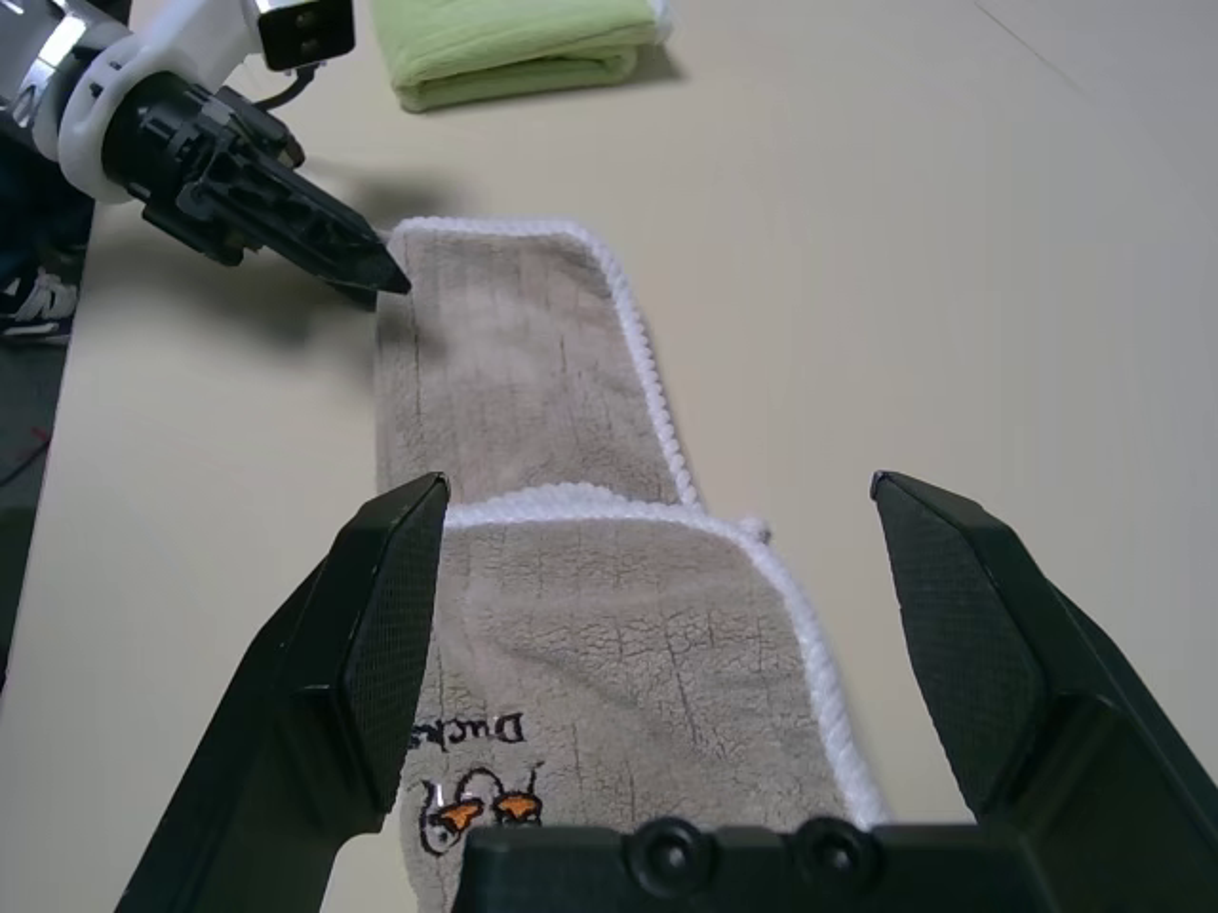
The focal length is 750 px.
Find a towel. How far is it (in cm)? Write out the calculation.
Position in the image: (453, 52)
Edges: (383, 56), (636, 56)
Apparent span = 636 - 383 = 253 px
Physical span ≈ 14.2 cm
Distance = focal length × physical span / apparent span = 750 × 14.2 / 253 = 42.1 cm
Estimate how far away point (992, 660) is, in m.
0.09
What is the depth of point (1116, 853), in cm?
7.3
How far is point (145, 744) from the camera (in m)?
0.24
